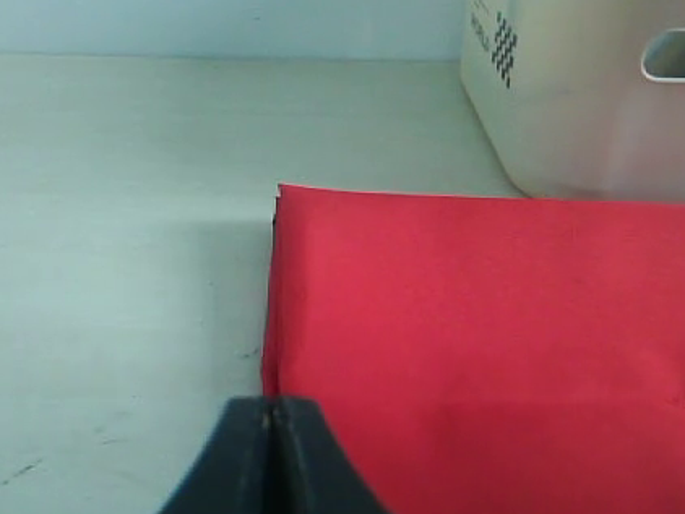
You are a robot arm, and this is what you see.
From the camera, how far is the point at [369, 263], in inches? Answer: Approx. 15.4 inches
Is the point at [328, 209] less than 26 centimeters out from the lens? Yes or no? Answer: No
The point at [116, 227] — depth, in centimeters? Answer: Approx. 44.1 centimeters
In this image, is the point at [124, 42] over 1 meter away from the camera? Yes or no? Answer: No
